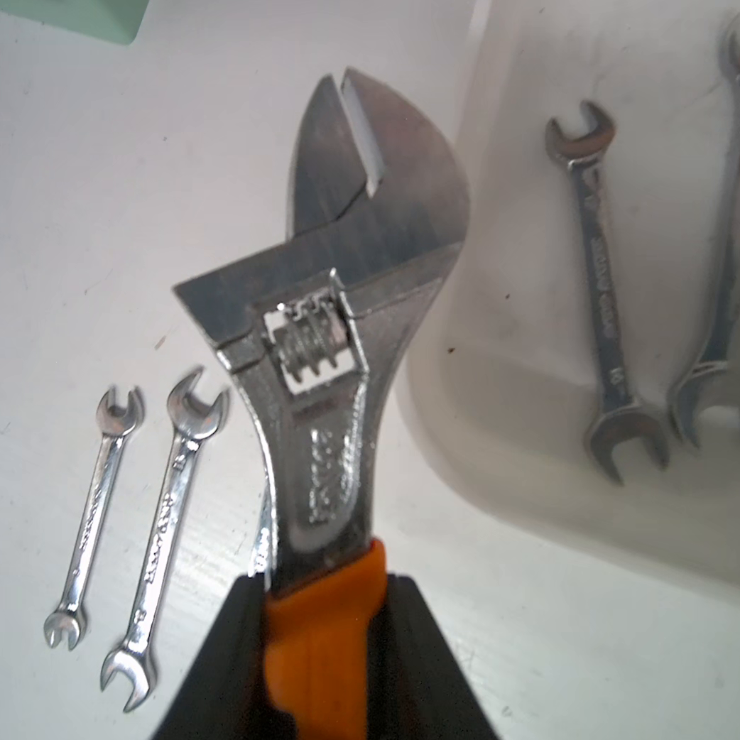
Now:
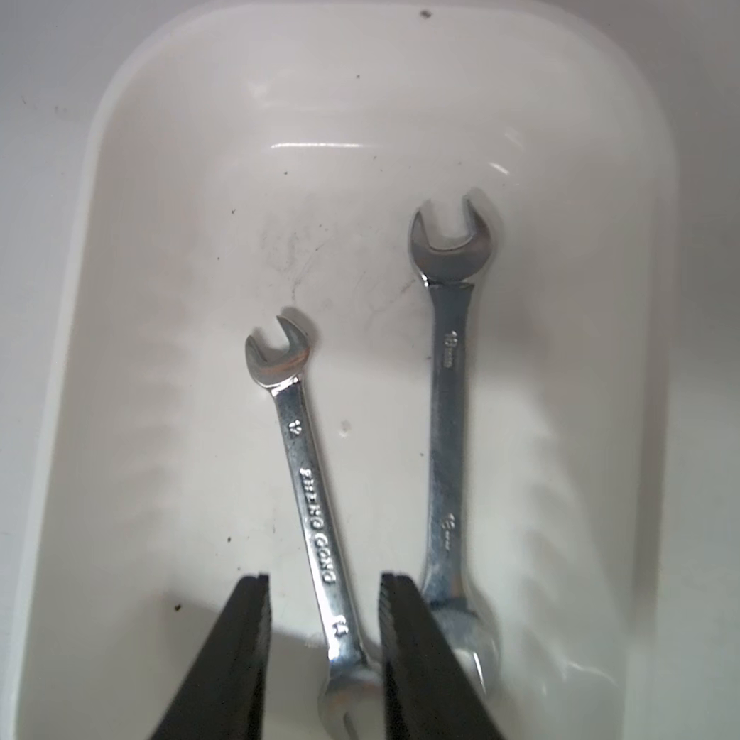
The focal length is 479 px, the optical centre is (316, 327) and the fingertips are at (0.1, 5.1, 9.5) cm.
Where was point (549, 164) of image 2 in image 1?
out of view
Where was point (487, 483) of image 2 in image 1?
out of view
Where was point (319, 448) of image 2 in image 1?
[608, 224]
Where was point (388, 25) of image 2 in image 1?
out of view
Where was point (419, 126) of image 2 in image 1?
out of view
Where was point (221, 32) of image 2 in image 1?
out of view
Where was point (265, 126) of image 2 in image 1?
out of view
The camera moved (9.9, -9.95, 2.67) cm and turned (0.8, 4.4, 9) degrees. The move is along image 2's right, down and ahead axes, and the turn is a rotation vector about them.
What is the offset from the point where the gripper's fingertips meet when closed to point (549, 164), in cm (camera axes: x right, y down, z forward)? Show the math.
Match in image 1: out of view, so can't triangulate
Depth by eye ≈ 17.5 cm
Right of the camera ≈ 8.5 cm
Down from the camera ≈ -5.6 cm
From the fingertips = (right, down, depth) − fingertips = (8.5, -5.6, 17.5) − (0.1, 5.1, 9.5) = (8.4, -10.7, 8.0) cm
If I closed now, would that point be between the fingertips? no
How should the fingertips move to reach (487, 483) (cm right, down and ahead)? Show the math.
Match in image 1: out of view, so can't triangulate
Depth by eye ≈ 17.6 cm
Right of the camera ≈ 6.3 cm
Down from the camera ≈ 5.4 cm
From the fingertips = (right, down, depth) − fingertips = (6.3, 5.4, 17.6) − (0.1, 5.1, 9.5) = (6.2, 0.3, 8.1) cm
If I closed now, would that point be between the fingertips? no
